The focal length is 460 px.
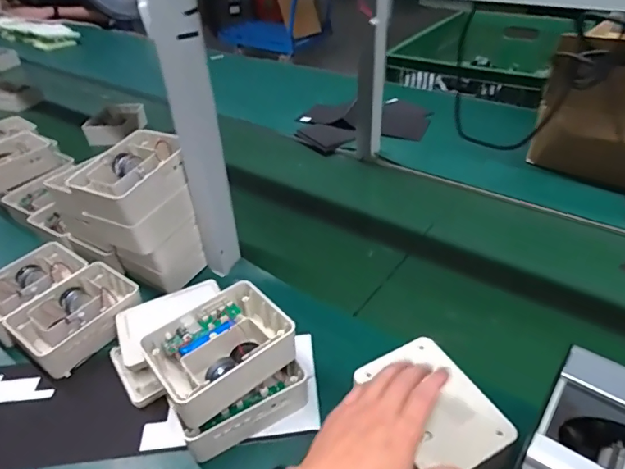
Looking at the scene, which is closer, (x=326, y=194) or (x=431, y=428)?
(x=431, y=428)

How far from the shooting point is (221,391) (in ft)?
1.490

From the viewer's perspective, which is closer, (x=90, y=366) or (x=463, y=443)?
(x=463, y=443)

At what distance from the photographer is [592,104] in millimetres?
763

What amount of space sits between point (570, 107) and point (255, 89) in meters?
1.091

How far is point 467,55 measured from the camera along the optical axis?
1626 millimetres

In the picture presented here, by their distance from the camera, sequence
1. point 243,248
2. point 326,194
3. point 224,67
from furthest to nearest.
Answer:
point 224,67, point 326,194, point 243,248

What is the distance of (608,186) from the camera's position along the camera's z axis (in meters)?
0.855

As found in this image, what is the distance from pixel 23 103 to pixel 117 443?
1.170 metres

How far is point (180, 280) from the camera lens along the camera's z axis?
66.6 cm

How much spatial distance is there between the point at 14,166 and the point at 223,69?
948 mm

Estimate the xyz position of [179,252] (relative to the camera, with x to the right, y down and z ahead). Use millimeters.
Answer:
(-190, 26, 650)

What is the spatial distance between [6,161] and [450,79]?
51.27 inches

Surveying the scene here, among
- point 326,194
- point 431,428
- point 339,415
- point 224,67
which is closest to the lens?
point 339,415

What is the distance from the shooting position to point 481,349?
0.582 m

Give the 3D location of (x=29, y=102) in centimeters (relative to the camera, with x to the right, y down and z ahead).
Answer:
(-83.6, -39.1, 134.8)

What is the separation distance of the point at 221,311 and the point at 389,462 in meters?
0.263

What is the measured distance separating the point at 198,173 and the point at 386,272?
31.5cm

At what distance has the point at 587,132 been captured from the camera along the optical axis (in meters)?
0.800

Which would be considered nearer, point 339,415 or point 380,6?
point 339,415

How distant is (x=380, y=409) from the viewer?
386 millimetres

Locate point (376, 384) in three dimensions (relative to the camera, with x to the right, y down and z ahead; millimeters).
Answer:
(58, 136, 414)

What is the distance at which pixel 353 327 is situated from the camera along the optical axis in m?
0.617
